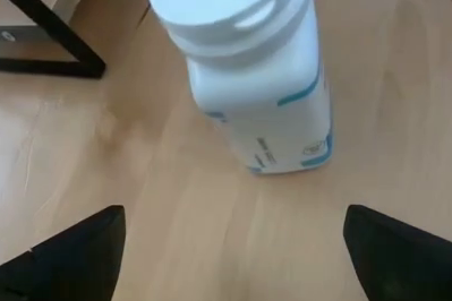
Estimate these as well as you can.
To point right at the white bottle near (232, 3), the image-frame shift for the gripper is up.
